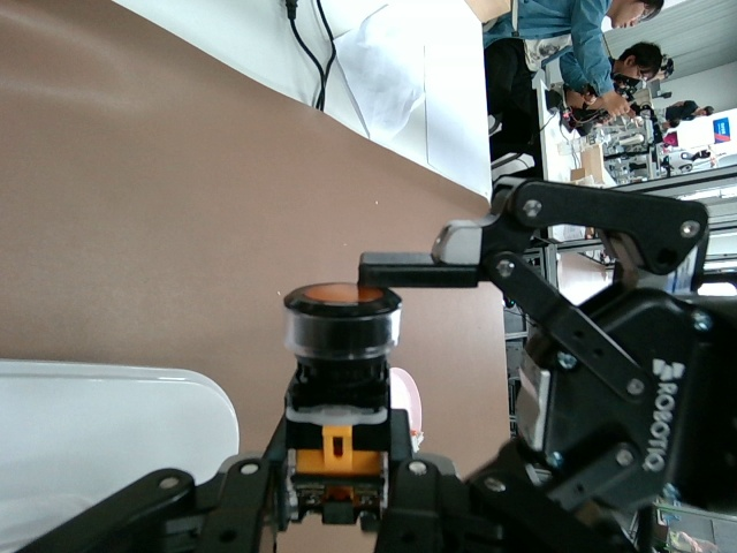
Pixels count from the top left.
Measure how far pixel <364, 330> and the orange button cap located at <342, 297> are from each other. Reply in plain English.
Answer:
From pixel <364, 330> to the orange button cap located at <342, 297> it is 1.4 centimetres.
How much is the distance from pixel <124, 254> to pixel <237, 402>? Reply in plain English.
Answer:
The Euclidean distance from pixel <124, 254> to pixel <237, 402> measures 21.3 centimetres.
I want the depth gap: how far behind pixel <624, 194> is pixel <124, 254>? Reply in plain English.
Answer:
Depth-wise, pixel <124, 254> exceeds pixel <624, 194> by 29.3 centimetres.
